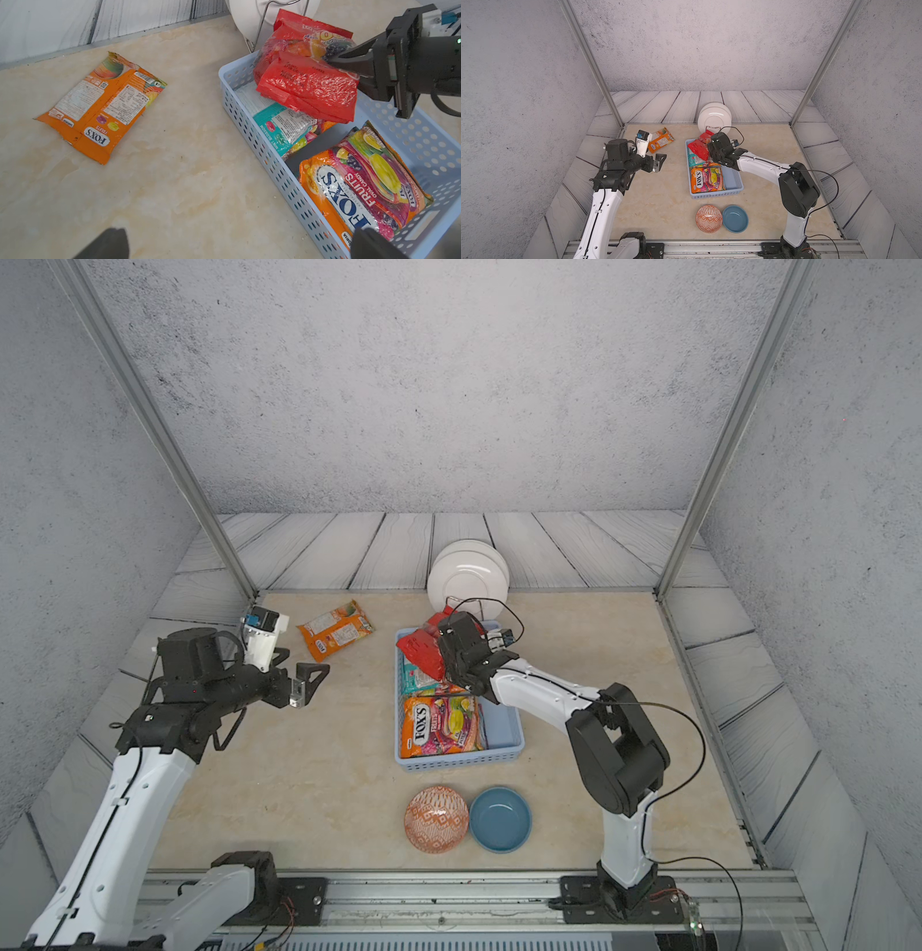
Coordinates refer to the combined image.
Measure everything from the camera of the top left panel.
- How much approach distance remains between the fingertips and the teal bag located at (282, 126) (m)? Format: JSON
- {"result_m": 0.253}
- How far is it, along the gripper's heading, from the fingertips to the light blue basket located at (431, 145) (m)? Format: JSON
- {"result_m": 0.246}
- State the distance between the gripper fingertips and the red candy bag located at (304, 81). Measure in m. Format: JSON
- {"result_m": 0.232}
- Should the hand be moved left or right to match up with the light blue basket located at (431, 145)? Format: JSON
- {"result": "right"}
